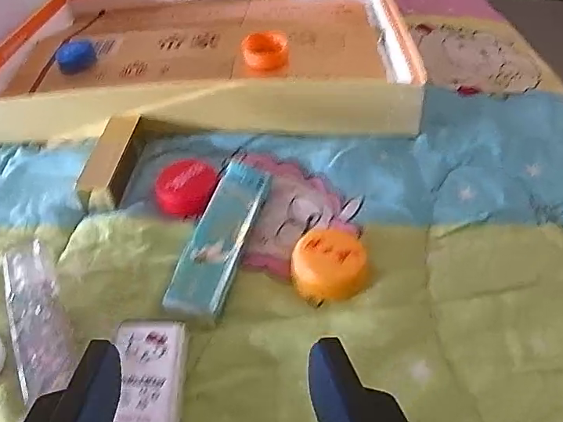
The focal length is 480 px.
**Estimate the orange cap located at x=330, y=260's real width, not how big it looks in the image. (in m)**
about 0.030 m

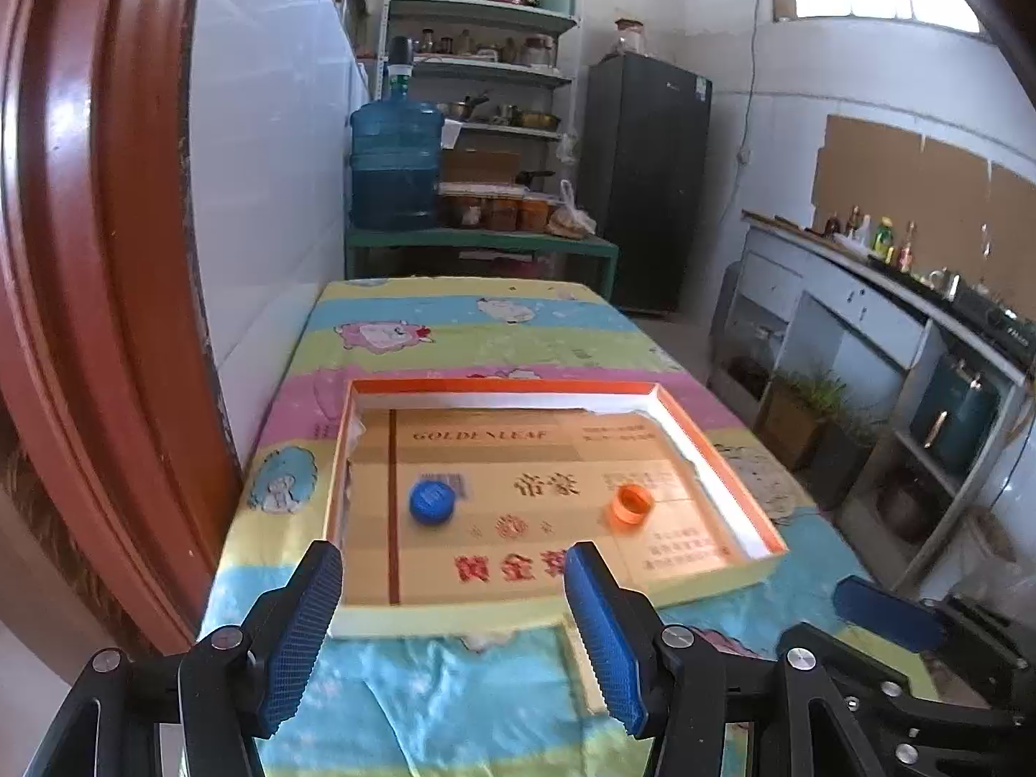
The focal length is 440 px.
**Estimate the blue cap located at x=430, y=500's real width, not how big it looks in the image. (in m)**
about 0.029 m

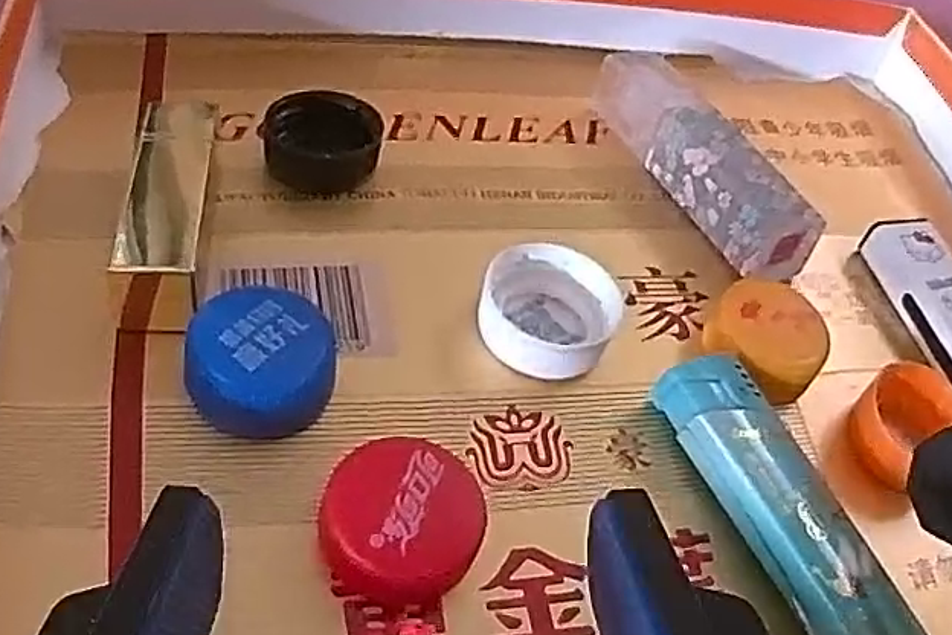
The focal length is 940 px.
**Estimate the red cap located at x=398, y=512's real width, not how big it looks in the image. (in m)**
about 0.029 m

